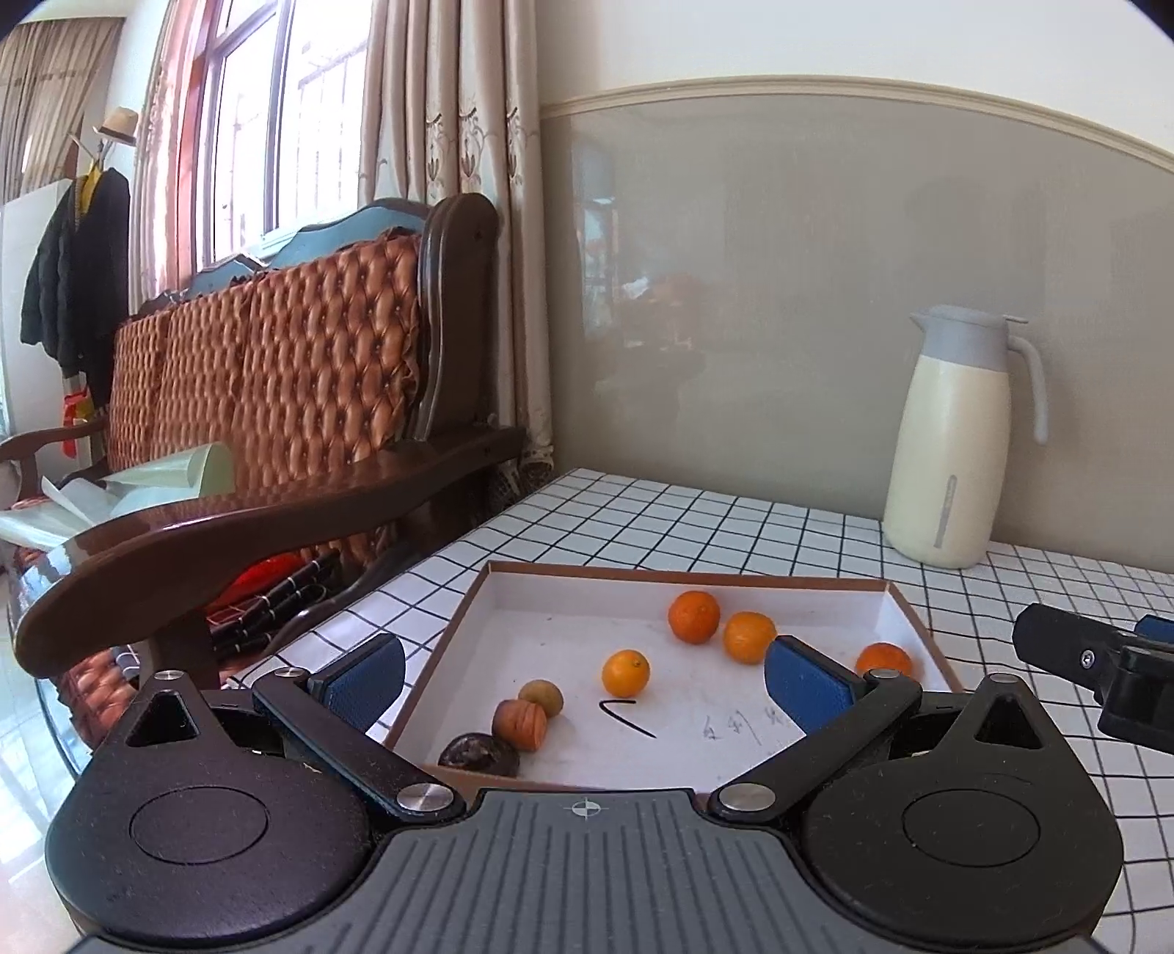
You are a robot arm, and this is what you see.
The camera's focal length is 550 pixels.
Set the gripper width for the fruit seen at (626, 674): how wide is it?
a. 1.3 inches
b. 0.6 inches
a
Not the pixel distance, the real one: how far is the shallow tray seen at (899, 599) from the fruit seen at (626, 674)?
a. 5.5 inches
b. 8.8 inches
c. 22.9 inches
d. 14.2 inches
b
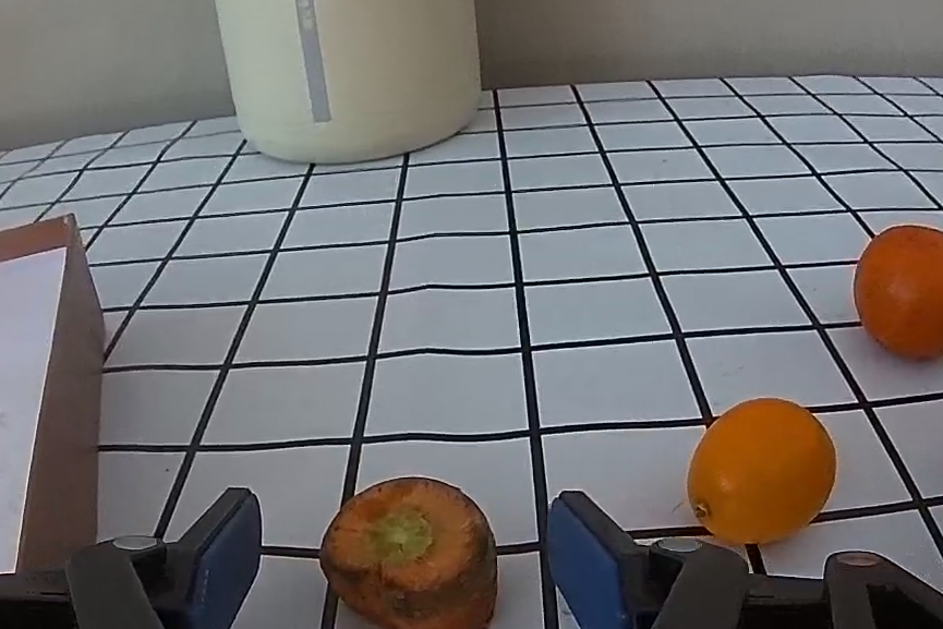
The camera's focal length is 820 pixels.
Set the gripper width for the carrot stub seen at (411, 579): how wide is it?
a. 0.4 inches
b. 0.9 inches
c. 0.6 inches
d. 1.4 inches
d
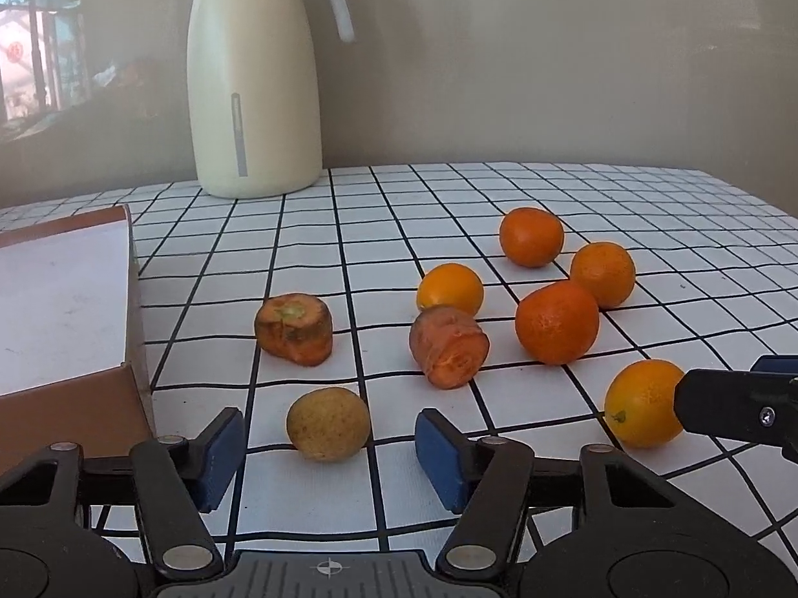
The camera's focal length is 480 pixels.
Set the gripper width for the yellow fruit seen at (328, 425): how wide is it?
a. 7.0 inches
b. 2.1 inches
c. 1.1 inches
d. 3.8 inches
c
